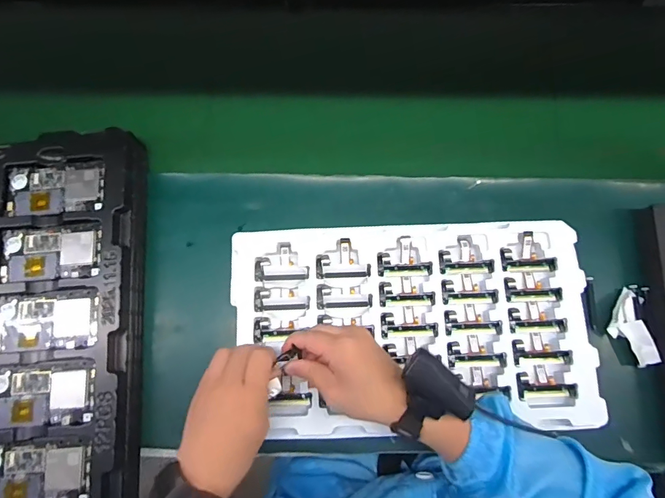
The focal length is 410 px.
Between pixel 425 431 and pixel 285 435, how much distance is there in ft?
0.531

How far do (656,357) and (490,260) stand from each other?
0.218 metres

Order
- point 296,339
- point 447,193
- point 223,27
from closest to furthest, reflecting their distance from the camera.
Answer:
point 296,339 → point 447,193 → point 223,27

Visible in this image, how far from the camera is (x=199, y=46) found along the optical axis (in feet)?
1.980

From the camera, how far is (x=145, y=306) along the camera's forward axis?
526mm

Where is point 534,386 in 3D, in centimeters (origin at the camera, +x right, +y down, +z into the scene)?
(23.8, 16.2, 48.1)

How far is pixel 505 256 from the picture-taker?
51.6 cm

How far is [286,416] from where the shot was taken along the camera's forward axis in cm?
47.1

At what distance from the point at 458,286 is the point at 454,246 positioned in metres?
0.052

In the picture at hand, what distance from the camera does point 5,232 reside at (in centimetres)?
50.6

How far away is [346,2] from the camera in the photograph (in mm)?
684

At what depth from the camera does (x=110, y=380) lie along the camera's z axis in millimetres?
461

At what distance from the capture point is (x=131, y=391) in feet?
1.579

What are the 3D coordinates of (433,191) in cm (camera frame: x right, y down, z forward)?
(13.6, -7.8, 55.0)

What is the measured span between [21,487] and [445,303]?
1.696ft

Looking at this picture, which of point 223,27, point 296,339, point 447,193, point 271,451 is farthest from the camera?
point 223,27

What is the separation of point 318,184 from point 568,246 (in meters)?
0.325

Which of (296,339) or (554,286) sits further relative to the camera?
(554,286)

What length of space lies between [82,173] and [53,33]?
0.811ft

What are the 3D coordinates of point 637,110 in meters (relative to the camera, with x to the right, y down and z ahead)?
(0.477, -0.217, 0.639)

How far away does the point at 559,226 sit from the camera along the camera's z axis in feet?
1.685

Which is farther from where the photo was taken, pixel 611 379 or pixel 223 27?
pixel 223 27
